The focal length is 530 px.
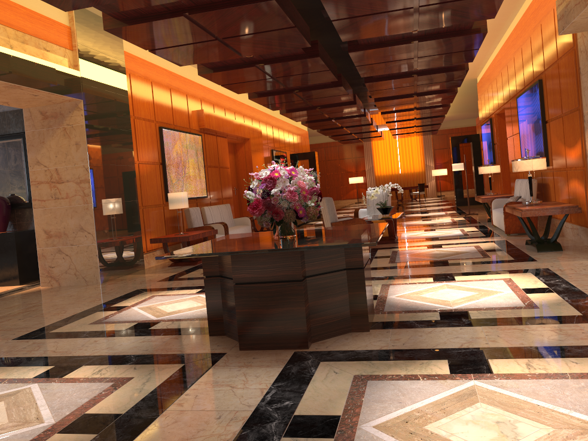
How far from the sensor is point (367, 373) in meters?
3.23

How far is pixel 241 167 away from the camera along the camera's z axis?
15511 millimetres

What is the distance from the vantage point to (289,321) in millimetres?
3816

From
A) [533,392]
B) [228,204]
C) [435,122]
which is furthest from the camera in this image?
[435,122]

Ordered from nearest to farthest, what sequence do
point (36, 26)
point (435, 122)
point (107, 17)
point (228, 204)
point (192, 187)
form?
1. point (107, 17)
2. point (36, 26)
3. point (192, 187)
4. point (228, 204)
5. point (435, 122)

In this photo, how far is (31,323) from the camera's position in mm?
5561

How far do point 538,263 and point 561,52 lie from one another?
326cm

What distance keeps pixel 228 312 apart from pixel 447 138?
27.7 metres

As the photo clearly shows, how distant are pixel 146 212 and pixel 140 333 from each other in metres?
5.09

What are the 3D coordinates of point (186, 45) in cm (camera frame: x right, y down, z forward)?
(-150, -245, 732)

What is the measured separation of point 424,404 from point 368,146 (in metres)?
28.7

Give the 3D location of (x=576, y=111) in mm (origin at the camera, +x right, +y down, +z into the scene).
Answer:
(3802, -1467, 7093)

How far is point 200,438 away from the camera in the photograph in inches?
101

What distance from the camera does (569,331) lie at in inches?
144

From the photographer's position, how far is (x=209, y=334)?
4396 mm

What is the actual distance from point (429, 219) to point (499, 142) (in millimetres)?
2721

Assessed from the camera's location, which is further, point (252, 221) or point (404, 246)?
point (252, 221)

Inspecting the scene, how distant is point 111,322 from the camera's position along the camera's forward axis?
527 cm

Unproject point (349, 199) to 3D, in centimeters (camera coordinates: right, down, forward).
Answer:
(326, -125, 3142)

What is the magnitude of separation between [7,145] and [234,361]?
7.63 metres

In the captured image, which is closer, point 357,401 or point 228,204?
point 357,401

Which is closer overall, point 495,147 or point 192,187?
point 192,187

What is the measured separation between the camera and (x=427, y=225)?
1262 cm
